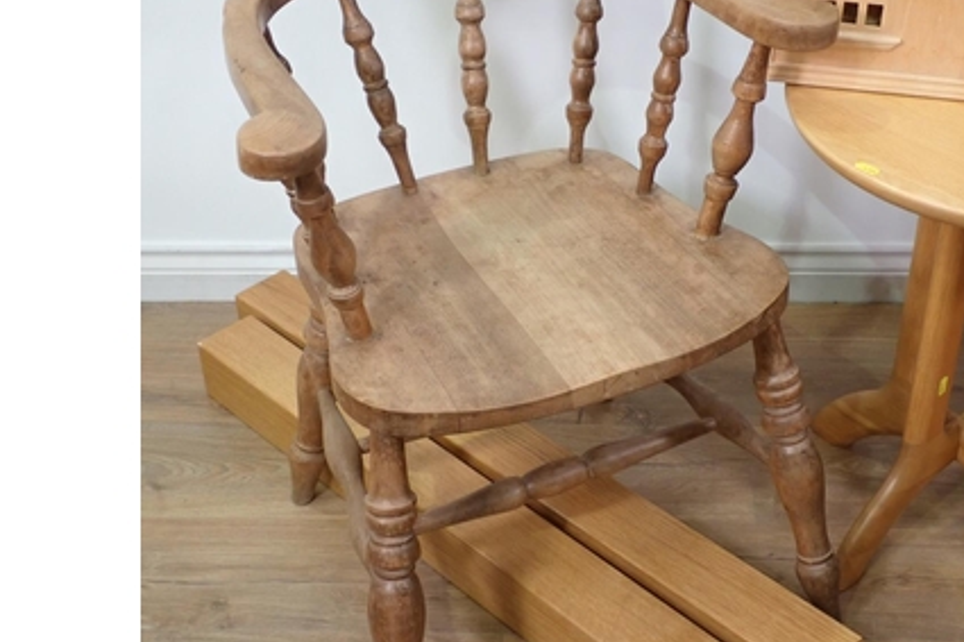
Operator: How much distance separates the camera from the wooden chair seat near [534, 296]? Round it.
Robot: Maybe 181 centimeters.
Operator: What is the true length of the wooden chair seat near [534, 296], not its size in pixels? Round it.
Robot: Roughly 43 centimeters at its longest.
